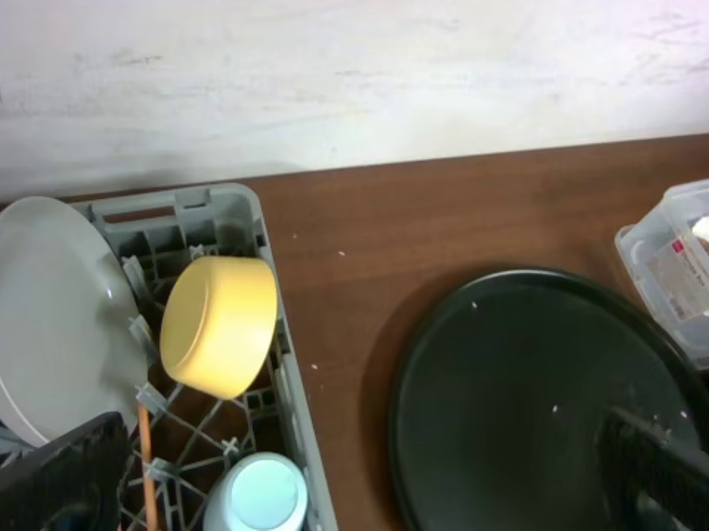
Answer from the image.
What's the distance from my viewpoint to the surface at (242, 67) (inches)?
Approximately 16.7 inches.

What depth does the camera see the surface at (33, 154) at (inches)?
It's 17.7 inches away.

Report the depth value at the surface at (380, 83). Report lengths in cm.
Maybe 47.9 centimetres.

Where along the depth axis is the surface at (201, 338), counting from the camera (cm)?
Roughly 34.3 centimetres.

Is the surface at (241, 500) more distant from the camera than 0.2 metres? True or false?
True

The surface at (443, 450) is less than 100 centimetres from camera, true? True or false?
True

